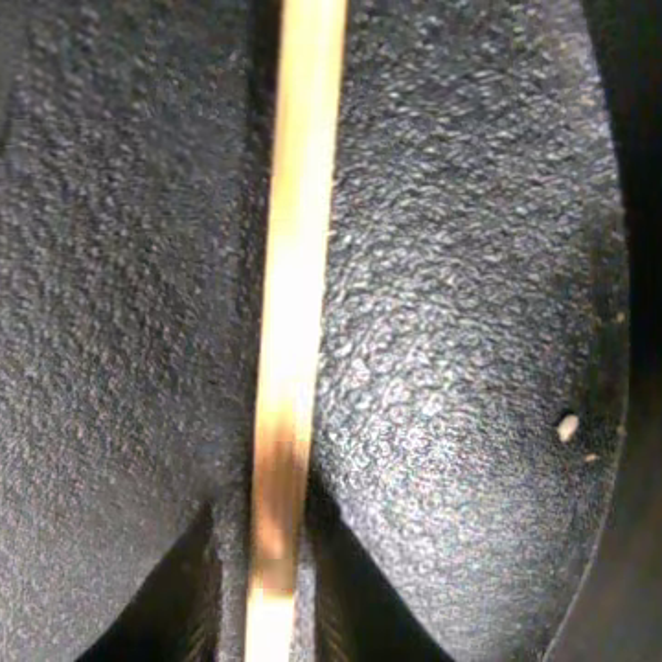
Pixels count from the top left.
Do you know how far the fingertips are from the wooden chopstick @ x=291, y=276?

Around 4.8 cm, I'd say.

